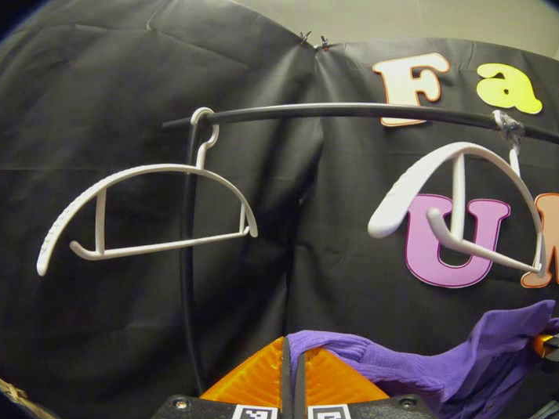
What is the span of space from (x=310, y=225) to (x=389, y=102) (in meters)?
0.534

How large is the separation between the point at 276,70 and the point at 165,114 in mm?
445

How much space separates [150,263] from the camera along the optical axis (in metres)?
0.461

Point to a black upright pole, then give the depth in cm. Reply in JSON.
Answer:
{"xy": [187, 274], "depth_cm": 28.6}

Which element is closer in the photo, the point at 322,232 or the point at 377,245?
the point at 377,245

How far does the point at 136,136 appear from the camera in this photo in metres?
0.405

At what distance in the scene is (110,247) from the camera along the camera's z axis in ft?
1.292

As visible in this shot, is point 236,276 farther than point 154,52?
Yes

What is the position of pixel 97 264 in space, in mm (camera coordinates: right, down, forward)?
(-352, 112, 378)

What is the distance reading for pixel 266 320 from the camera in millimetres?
699

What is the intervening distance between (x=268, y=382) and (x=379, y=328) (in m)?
0.694

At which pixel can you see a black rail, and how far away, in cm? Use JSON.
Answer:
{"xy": [342, 111], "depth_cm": 23.1}

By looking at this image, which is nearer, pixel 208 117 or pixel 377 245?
pixel 208 117

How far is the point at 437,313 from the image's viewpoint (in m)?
0.535

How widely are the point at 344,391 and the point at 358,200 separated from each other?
68.7 cm

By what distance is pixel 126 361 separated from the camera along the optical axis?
15.03 inches

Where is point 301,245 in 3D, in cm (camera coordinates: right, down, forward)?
(7.2, 13.5, 81.3)

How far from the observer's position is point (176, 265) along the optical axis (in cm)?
50.2

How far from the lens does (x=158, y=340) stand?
455 millimetres

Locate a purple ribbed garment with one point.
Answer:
(459, 364)
